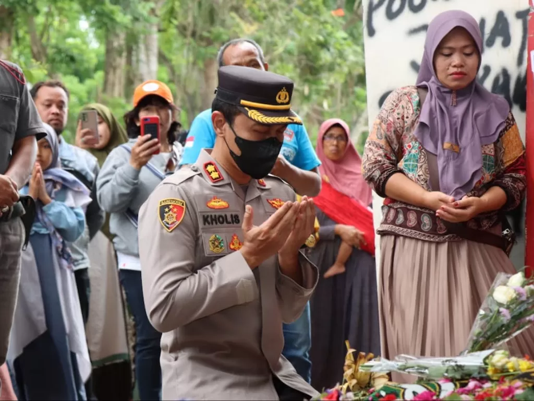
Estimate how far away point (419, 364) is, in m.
2.574
